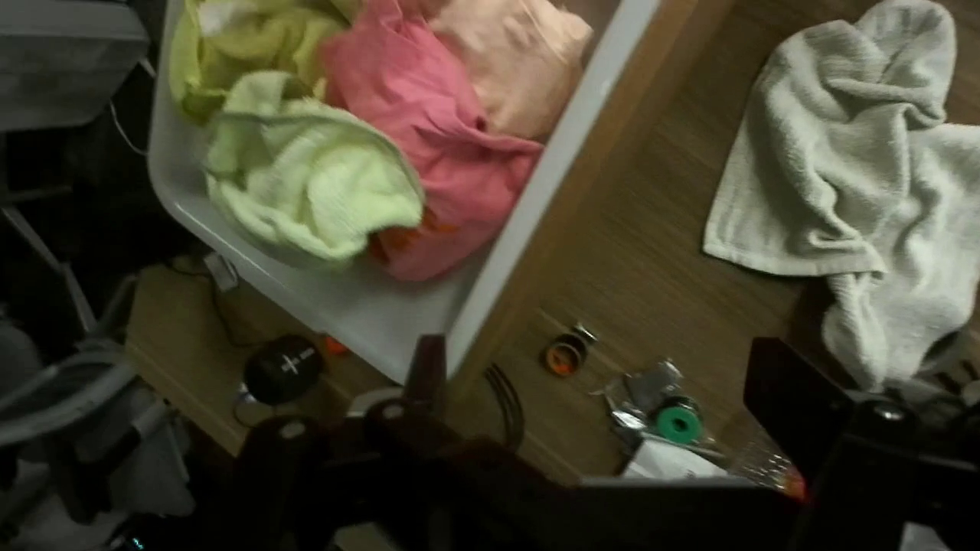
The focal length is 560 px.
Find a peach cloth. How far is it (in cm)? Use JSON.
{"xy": [518, 39], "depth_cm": 31.8}
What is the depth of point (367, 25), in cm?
32.0
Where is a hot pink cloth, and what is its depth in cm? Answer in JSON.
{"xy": [396, 75], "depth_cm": 30.0}
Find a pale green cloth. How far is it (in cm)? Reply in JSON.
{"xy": [315, 184], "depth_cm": 27.9}
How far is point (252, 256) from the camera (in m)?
0.389
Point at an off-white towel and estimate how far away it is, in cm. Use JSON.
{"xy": [848, 197], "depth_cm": 53.3}
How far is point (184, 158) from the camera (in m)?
0.418
